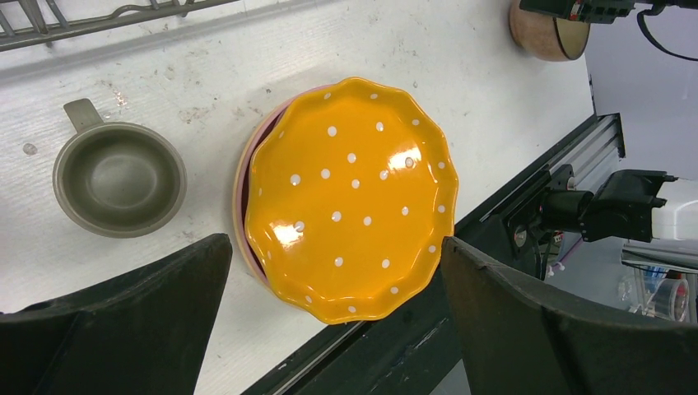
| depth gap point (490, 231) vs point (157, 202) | 24.7 cm |
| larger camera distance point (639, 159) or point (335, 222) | Point (639, 159) |
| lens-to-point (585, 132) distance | 63.1 cm |
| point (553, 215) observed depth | 51.6 cm |
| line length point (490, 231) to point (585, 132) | 31.7 cm |
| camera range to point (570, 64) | 57.9 cm |
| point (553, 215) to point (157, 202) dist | 51.1 cm |
